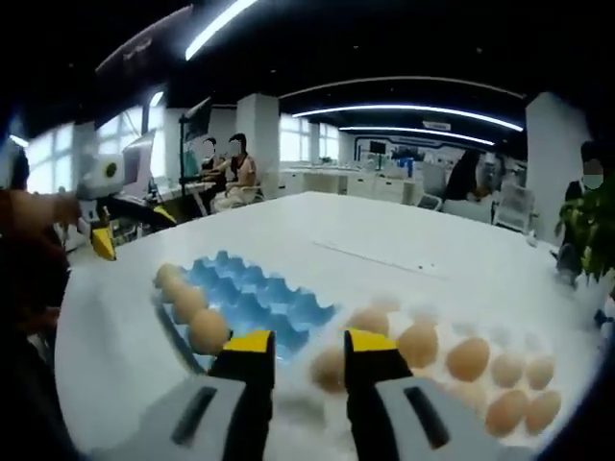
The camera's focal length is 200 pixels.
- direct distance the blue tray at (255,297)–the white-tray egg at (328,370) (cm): 12.2
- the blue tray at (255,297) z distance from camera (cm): 21.5
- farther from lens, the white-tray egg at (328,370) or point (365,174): point (365,174)
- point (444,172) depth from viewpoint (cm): 193.4
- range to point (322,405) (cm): 10.2
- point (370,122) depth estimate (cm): 524.5
